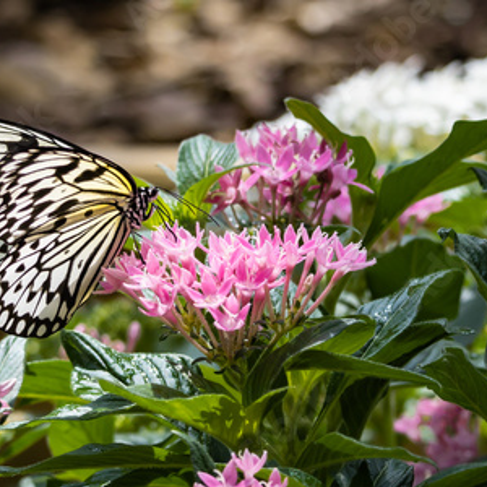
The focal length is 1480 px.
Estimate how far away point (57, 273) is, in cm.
50.5
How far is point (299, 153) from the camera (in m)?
0.469
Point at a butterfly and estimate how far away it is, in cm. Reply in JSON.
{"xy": [31, 216], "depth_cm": 49.7}
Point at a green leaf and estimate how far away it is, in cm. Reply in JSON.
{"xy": [75, 463], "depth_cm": 42.1}
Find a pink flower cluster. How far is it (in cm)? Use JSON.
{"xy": [232, 280], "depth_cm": 40.7}
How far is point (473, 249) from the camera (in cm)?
43.9
